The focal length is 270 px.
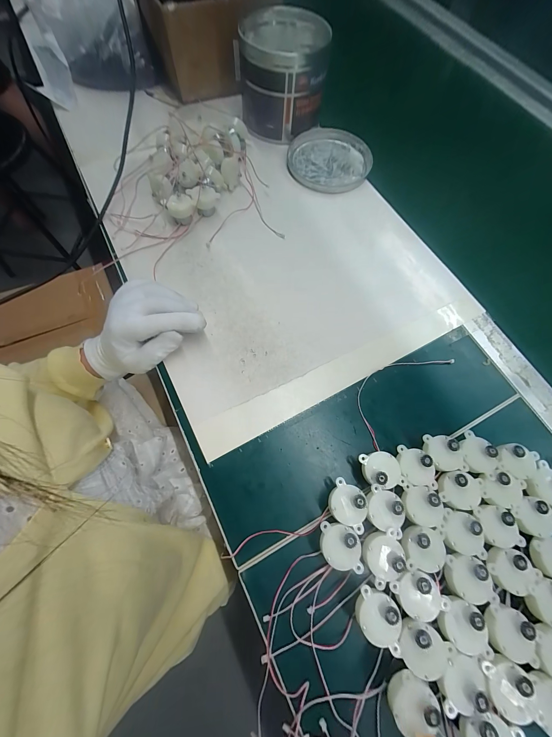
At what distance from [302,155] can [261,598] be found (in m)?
0.571

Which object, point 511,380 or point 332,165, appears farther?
point 332,165

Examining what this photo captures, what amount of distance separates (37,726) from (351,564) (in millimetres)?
197

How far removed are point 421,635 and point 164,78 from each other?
2.556 ft

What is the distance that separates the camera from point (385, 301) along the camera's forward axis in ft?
1.103

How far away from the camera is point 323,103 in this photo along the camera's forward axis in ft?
1.372

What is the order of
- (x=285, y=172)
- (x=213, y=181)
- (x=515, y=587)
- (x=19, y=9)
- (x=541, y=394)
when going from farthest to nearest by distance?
(x=19, y=9) > (x=285, y=172) > (x=213, y=181) > (x=541, y=394) > (x=515, y=587)

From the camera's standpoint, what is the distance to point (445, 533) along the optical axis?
22.8 cm

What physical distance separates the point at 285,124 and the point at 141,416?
0.494 m

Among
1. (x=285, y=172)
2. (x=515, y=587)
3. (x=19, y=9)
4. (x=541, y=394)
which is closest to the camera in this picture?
(x=515, y=587)

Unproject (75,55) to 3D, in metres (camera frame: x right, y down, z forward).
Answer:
(-0.311, -0.485, 0.414)

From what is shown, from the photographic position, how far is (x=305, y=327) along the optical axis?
32.1cm

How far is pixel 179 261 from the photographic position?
0.345 metres

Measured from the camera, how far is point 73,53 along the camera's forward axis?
0.412 meters

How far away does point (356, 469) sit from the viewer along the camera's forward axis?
10.47 inches

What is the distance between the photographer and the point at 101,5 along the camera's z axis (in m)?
0.406

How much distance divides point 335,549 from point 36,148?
57.67 inches

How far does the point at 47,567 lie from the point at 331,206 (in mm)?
475

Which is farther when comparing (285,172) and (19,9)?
(19,9)

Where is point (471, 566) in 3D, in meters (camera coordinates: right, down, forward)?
(0.161, 0.163, 0.220)

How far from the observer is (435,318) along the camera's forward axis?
13.05 inches

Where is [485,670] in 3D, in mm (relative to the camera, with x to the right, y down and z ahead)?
(152, 219, 194)
